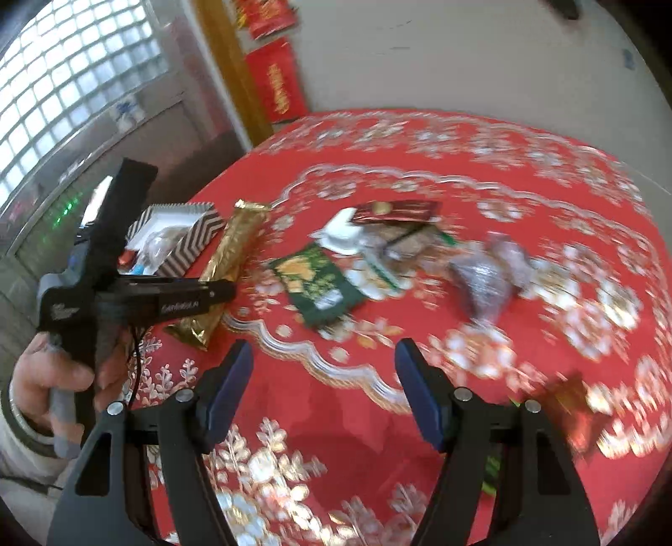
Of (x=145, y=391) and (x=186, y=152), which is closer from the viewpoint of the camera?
(x=145, y=391)

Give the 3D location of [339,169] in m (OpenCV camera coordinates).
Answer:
(0.026, -0.156, 0.357)

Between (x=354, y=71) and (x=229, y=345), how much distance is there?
63.8 cm

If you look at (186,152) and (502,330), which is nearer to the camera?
(502,330)

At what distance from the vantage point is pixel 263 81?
602mm

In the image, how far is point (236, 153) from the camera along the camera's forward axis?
2.409 feet

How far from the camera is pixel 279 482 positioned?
0.130 meters

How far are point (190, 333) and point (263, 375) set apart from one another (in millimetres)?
76

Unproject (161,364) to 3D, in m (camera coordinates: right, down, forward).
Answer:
(-0.165, 0.091, 0.217)

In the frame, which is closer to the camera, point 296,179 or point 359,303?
point 359,303

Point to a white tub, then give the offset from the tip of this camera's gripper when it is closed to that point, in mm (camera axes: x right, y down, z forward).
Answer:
(342,233), offset (17, -76, 112)

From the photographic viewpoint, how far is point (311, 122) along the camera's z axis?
561 millimetres

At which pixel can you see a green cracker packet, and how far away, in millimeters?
(319, 285), 215 millimeters

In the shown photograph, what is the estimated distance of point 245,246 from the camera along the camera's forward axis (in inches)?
10.40

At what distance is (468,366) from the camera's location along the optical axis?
0.491 feet

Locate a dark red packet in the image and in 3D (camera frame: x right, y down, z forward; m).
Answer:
[394,209], at (0.064, -0.059, 0.220)

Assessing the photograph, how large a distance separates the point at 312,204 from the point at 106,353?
0.270 m

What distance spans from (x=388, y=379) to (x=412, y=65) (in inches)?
23.91

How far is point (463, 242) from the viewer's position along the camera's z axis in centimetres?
21.7

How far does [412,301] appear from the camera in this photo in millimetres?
195
